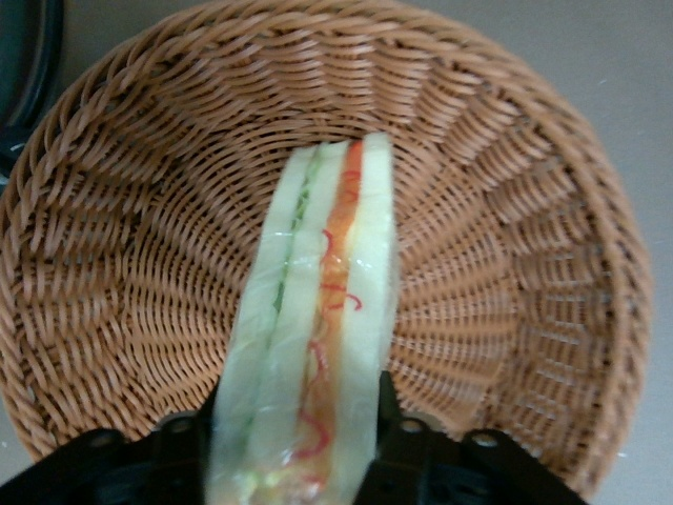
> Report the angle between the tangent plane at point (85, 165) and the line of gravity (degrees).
About 31 degrees
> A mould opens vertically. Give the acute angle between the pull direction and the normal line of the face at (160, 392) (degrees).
About 5 degrees
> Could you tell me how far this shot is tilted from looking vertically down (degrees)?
About 10 degrees
